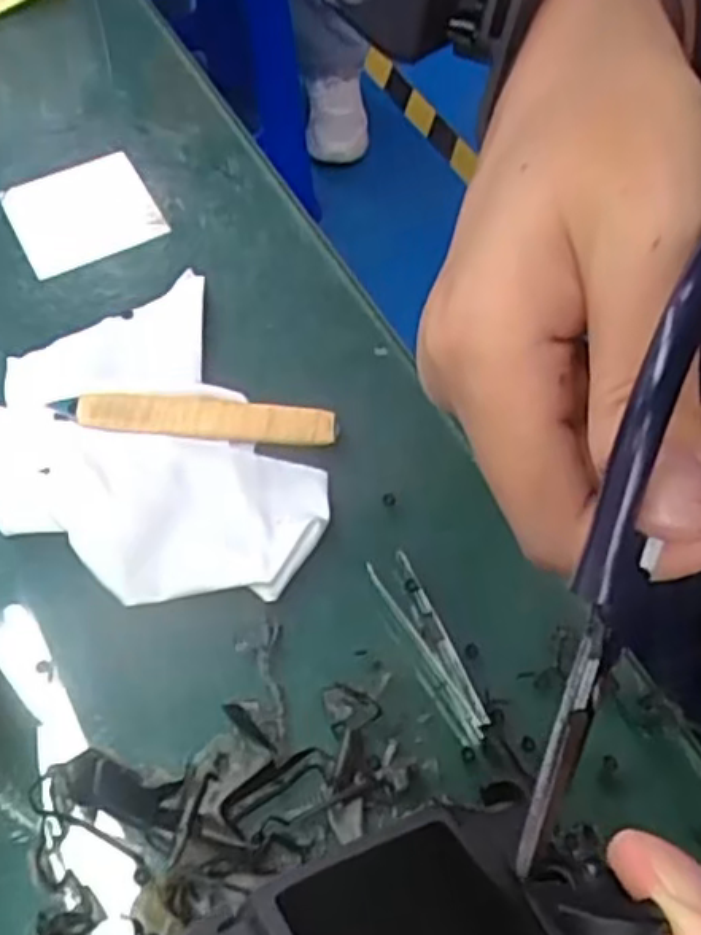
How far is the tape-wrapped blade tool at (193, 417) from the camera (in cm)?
35.4
